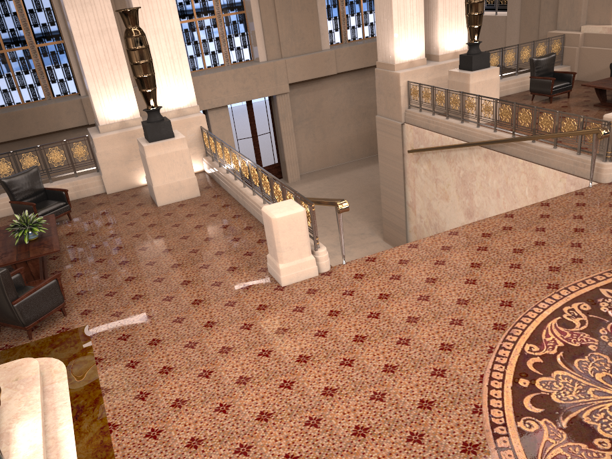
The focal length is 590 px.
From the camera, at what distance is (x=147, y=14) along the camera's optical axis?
33.0 ft

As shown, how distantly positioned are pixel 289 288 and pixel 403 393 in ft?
7.15

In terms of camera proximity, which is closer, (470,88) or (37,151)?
(470,88)

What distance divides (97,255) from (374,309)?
4091mm

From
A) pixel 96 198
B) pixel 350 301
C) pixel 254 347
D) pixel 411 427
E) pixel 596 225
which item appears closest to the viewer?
pixel 411 427

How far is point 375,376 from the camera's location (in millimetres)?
4779

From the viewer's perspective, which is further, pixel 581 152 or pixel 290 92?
pixel 290 92

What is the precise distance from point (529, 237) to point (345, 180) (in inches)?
479

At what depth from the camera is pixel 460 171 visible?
1086cm

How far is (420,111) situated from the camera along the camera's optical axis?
11806 millimetres

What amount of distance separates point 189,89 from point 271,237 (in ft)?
17.2

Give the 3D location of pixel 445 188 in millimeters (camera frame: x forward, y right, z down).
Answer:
(11426, 2666, -767)

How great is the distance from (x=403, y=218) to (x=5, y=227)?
8.00 meters

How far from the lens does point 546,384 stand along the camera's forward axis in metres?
4.44

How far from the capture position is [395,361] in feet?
16.2

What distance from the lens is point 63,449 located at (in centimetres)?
441

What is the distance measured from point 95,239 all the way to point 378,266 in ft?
14.0

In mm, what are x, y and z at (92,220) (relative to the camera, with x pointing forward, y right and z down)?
(9219, -3312, -137)

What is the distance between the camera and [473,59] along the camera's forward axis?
11072 mm

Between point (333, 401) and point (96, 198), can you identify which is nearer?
point (333, 401)

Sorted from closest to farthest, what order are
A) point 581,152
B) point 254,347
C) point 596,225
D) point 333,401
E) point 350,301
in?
point 333,401, point 254,347, point 350,301, point 596,225, point 581,152

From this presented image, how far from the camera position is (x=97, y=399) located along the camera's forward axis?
4949mm

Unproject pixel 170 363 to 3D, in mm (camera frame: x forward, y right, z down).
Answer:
(5328, -1249, 1229)
